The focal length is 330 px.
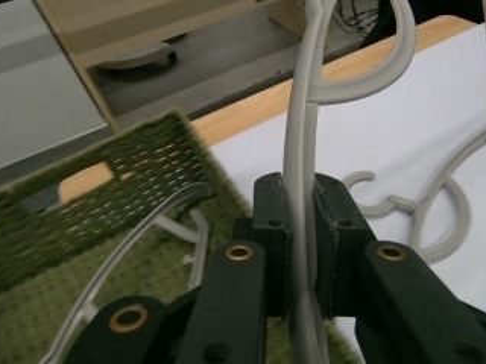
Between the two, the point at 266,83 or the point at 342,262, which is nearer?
the point at 342,262

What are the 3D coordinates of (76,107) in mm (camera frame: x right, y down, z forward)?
(-659, -299, 1349)

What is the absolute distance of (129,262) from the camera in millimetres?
348

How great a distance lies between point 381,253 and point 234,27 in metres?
2.209

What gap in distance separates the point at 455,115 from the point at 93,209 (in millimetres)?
462

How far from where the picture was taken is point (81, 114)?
1.378m

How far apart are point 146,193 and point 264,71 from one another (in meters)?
1.449

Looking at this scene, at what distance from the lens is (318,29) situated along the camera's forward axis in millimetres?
131

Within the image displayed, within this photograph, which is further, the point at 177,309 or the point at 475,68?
the point at 475,68

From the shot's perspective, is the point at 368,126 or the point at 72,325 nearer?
the point at 72,325

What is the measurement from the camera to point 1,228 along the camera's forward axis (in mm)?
315

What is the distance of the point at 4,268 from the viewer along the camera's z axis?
33.8 centimetres

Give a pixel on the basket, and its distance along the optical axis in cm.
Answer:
[16, 228], 32.2 cm

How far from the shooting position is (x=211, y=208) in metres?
0.376

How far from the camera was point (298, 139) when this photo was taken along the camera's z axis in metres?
0.098

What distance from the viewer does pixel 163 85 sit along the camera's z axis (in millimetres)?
1729

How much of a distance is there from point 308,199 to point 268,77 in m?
1.637

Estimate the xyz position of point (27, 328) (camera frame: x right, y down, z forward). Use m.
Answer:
(-0.200, 0.137, 0.318)
